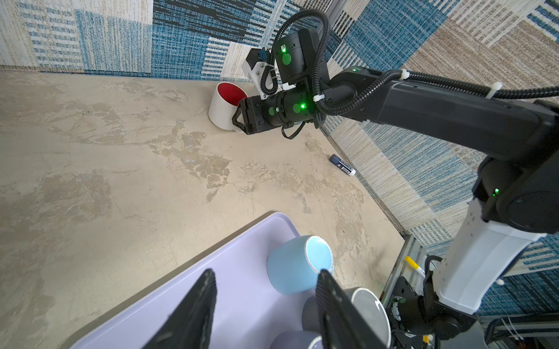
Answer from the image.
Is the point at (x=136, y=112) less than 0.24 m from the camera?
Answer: No
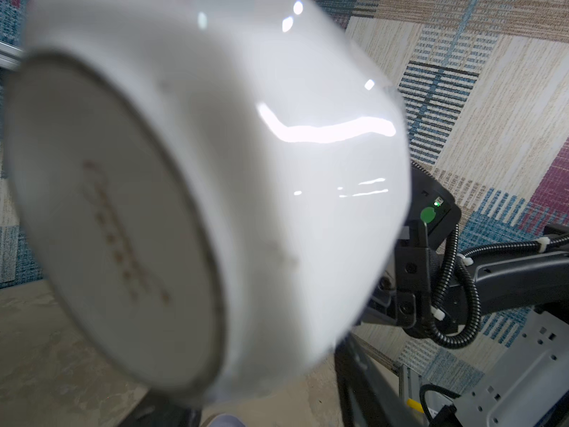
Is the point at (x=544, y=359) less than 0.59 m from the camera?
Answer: Yes
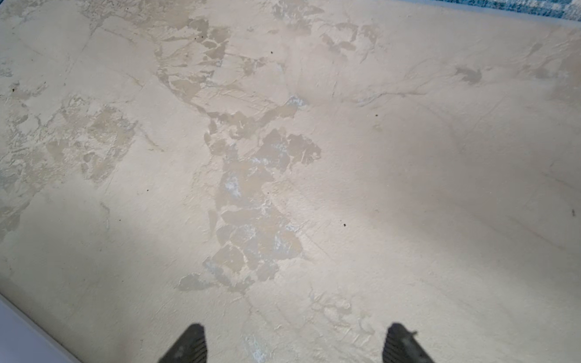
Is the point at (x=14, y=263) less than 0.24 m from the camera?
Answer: No
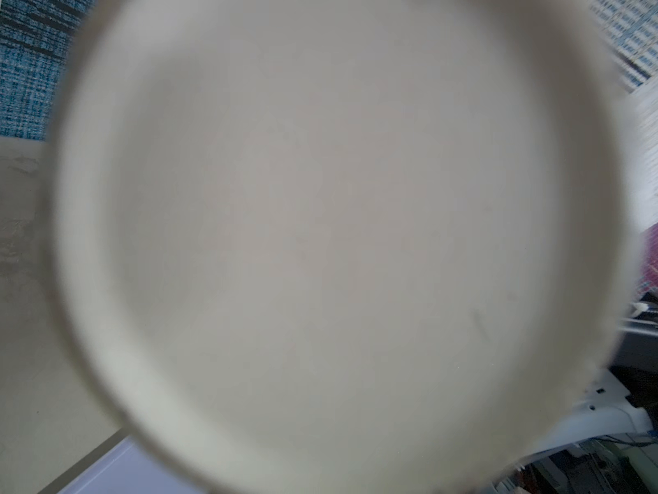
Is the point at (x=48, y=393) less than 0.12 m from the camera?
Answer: No
